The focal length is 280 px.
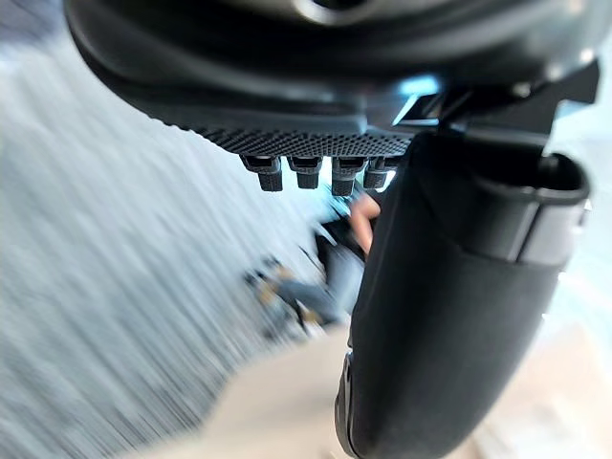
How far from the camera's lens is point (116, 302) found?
88.4cm

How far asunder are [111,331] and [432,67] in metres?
1.052

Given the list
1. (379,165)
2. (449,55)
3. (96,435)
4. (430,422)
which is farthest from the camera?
(96,435)

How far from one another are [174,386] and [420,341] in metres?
1.097

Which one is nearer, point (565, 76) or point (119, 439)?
point (565, 76)

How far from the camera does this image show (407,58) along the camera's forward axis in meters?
0.041

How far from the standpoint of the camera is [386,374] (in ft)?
0.201

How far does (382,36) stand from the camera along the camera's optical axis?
0.039 meters

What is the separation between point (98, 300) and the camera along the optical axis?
0.843 metres

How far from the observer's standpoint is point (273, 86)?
4.5 centimetres

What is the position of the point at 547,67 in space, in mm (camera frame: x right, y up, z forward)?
(34, 26, 42)

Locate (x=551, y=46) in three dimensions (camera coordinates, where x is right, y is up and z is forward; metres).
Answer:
(0.033, 0.028, 0.040)

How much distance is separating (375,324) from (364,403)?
0.022 m

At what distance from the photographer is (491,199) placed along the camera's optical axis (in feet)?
0.140

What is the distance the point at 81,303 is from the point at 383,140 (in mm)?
1022

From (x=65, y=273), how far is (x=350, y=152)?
102.0 centimetres

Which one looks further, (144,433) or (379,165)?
(144,433)

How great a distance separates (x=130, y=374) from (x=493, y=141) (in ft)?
3.444

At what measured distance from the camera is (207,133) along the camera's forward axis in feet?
0.225

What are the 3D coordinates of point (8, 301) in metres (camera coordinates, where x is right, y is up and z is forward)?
(-0.731, -0.137, 0.654)

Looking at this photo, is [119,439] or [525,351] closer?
[525,351]

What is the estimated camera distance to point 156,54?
0.044 meters

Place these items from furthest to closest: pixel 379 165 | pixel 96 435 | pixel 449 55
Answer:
pixel 96 435 > pixel 379 165 > pixel 449 55
